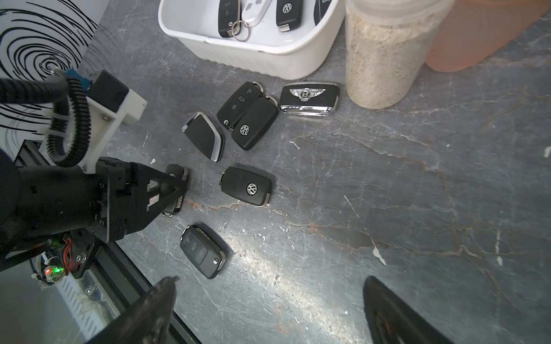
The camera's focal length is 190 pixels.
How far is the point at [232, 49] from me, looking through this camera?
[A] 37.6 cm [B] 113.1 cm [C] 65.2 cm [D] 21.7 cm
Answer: [D]
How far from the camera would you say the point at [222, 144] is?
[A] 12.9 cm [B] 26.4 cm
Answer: [B]
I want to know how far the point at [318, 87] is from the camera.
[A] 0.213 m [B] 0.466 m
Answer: [A]
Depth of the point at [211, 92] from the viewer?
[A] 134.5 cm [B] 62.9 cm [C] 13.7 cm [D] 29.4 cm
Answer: [D]
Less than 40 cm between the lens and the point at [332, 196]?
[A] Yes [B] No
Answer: [A]
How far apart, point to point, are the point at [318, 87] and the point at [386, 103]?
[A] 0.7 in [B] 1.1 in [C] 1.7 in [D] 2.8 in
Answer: [D]
